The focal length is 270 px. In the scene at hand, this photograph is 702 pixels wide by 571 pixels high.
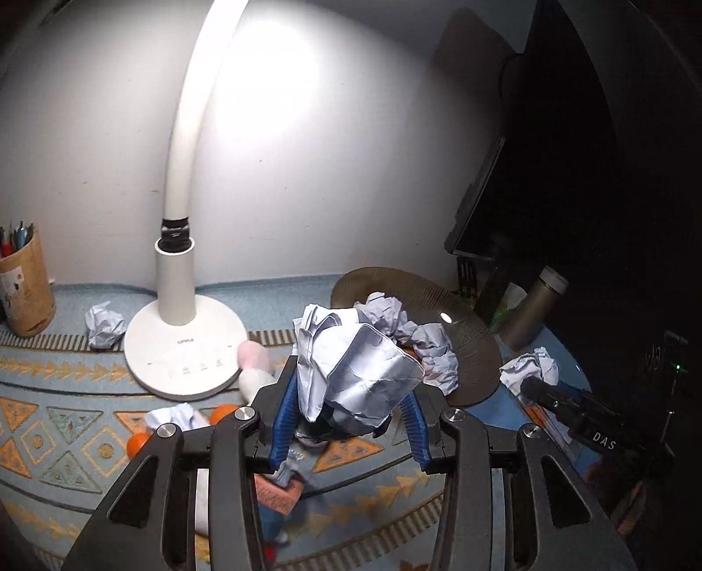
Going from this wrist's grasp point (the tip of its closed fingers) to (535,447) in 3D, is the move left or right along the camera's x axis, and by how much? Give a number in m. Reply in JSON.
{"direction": "right", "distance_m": 0.055}

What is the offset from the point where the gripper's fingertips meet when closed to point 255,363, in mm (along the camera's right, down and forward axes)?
(-95, 38, 128)

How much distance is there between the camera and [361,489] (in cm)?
21.7

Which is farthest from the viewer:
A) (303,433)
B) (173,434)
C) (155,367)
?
(155,367)

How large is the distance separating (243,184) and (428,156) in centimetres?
28.1

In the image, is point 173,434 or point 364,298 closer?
point 173,434

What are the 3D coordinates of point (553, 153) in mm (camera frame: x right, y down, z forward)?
(336, -229, 301)

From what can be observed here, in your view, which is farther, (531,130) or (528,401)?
(531,130)

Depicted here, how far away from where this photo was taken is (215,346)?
11.03 inches

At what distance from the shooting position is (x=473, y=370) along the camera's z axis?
1.206 ft

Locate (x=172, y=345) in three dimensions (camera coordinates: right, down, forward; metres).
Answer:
(-0.200, 0.059, 0.256)

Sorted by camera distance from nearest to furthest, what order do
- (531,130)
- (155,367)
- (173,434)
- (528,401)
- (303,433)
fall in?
1. (173,434)
2. (303,433)
3. (528,401)
4. (155,367)
5. (531,130)

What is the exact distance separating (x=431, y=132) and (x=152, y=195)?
1.308 feet

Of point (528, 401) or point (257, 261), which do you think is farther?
point (257, 261)

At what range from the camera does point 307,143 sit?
11.67 inches

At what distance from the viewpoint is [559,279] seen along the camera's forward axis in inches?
16.47

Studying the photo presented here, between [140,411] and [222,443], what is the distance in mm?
234

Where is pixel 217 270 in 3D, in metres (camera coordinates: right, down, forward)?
(-0.185, -0.032, 0.352)

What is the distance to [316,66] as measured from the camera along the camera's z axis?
232mm

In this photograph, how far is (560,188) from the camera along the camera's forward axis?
1.155 feet

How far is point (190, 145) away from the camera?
7.20 inches

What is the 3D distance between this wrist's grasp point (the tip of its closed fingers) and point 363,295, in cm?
29.0

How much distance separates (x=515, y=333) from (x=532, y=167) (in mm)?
353

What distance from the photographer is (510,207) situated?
0.354 m

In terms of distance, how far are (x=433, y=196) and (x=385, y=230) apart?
10.8cm

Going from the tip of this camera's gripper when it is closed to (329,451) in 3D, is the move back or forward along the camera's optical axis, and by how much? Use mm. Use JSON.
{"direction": "forward", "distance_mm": 114}

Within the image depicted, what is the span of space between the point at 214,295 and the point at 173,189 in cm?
18.9
